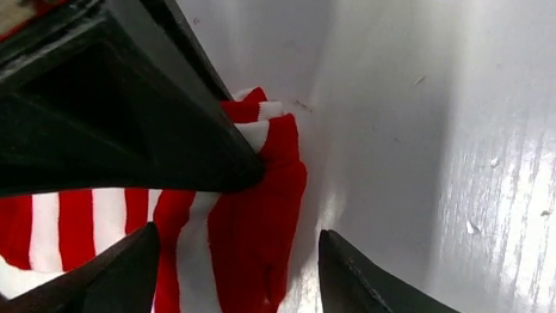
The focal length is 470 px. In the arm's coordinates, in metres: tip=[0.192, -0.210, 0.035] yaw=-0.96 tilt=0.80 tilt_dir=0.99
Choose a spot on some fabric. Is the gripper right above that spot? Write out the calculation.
Fabric: pixel (224, 244)
Spot straight below the gripper: (237, 237)
Offset right in the image: about -0.002 m
Offset up in the image: about -0.001 m
Image right, in the arm's axes = (cos(yaw), sin(yaw)) = (cos(-0.96), sin(-0.96)) = (0.574, -0.819)
Image up, in the arm's axes = (-sin(yaw), cos(yaw)) = (0.819, 0.574)
Move = offset right * image right + offset up * image up = -0.002 * (0.574, -0.819) + (-0.001) * (0.819, 0.574) = (-0.002, 0.001) m
Target = tip + move = (0.192, -0.210) + (-0.002, 0.001) = (0.190, -0.209) m
Distance to move = sqrt((-0.002)^2 + 0.001^2) = 0.002 m
Lined up (within 0.02 m)? 0.002 < 0.02, so yes
